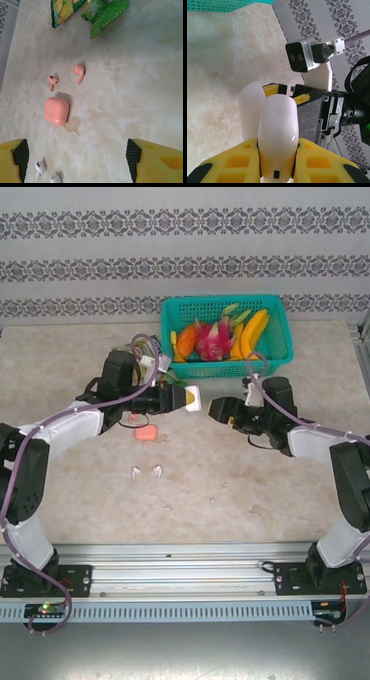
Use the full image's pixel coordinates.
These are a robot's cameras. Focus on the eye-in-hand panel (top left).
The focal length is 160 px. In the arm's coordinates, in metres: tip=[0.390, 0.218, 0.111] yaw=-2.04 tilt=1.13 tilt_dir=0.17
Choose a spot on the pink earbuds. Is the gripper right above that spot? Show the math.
Pink earbuds: pixel (53, 81)
Spot straight below the gripper: (160, 146)
Gap right in the picture ≈ -0.178 m
Gap up in the picture ≈ 0.118 m
Picture right, in the arm's axes = (cos(yaw), sin(yaw)) = (cos(-2.04), sin(-2.04)) = (-0.452, -0.892)
Picture up, in the arm's axes = (-sin(yaw), cos(yaw)) = (0.892, -0.452)
Move = gap right × picture right + gap up × picture up = -0.178 × (-0.452, -0.892) + 0.118 × (0.892, -0.452) = (0.186, 0.105) m
New position = tip + move = (0.390, 0.218) + (0.186, 0.105) = (0.576, 0.323) m
Distance to move = √(0.186² + 0.105²) = 0.214 m
Lined up (within 0.02 m)? 0.214 ≥ 0.02, so no
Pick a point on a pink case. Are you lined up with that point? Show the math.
Pink case: pixel (57, 110)
Spot straight below the gripper: (160, 146)
Gap right in the picture ≈ -0.147 m
Gap up in the picture ≈ 0.055 m
Picture right, in the arm's axes = (cos(yaw), sin(yaw)) = (cos(-2.04), sin(-2.04)) = (-0.452, -0.892)
Picture up, in the arm's axes = (-sin(yaw), cos(yaw)) = (0.892, -0.452)
Move = gap right × picture right + gap up × picture up = -0.147 × (-0.452, -0.892) + 0.055 × (0.892, -0.452) = (0.116, 0.106) m
New position = tip + move = (0.390, 0.218) + (0.116, 0.106) = (0.506, 0.324) m
Distance to move = √(0.116² + 0.106²) = 0.157 m
Lined up (within 0.02 m)? 0.157 ≥ 0.02, so no
